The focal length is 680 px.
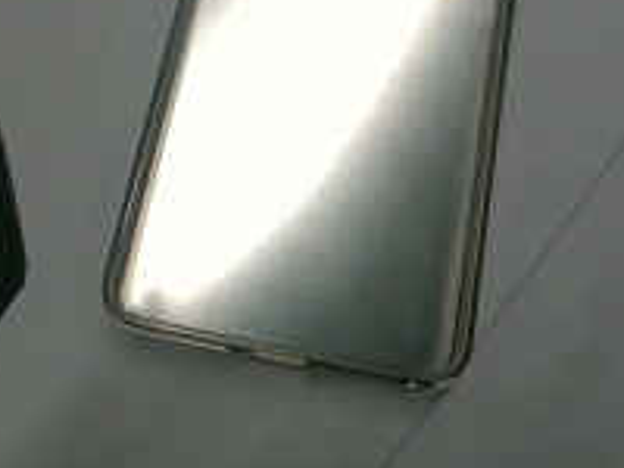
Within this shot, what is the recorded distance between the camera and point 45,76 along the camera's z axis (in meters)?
0.16

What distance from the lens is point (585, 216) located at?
16.2cm

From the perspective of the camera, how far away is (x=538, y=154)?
165 millimetres

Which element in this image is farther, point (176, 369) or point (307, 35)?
point (307, 35)

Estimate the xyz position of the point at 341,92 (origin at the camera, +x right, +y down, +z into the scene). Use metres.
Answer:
(0.007, -0.035, 0.164)

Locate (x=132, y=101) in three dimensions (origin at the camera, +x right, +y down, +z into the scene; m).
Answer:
(-0.043, -0.032, 0.160)

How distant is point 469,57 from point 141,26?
0.269 feet

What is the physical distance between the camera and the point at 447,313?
0.15 m

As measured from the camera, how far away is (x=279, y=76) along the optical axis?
6.45 inches

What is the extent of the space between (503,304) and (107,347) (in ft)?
0.29

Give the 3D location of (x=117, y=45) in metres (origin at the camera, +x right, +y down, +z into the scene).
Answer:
(-0.047, -0.046, 0.162)

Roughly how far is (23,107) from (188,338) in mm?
67

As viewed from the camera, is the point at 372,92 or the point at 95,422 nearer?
the point at 95,422

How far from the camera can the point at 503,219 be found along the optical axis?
0.527 feet

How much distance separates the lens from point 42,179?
0.15 m

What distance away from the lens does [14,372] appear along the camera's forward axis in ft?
0.47

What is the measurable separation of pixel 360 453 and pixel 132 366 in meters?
0.05

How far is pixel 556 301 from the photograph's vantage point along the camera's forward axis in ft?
0.52

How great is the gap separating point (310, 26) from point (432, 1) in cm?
3.3
